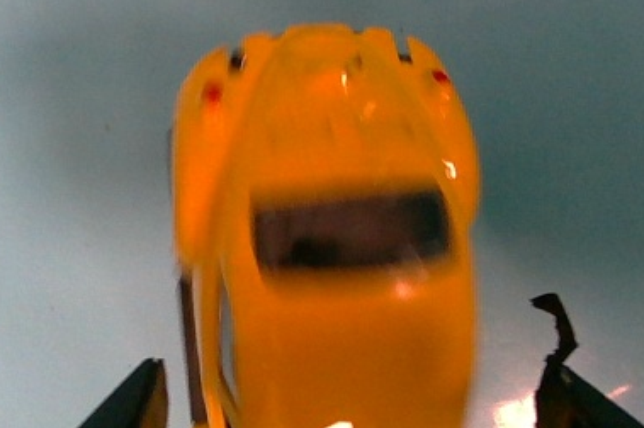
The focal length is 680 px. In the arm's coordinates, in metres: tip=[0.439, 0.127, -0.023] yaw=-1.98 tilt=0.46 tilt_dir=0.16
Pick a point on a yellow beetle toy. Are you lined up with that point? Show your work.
Yellow beetle toy: pixel (328, 296)
Going straight down, the gripper lands at: (335, 363)
Gap right in the image: about 0.001 m
Gap up in the image: about 0.015 m
Image right, in the arm's axes = (cos(yaw), sin(yaw)) = (cos(-1.98), sin(-1.98)) = (-0.398, -0.917)
Image up, in the arm's axes = (-sin(yaw), cos(yaw)) = (0.917, -0.398)
Move = gap right * image right + gap up * image up = 0.001 * (-0.398, -0.917) + 0.015 * (0.917, -0.398) = (0.013, -0.007) m
New position = tip + move = (0.439, 0.127) + (0.013, -0.007) = (0.452, 0.120) m
Distance to move = sqrt(0.013^2 + (-0.007)^2) = 0.015 m
Lined up (within 0.02 m)? 0.015 < 0.02, so yes
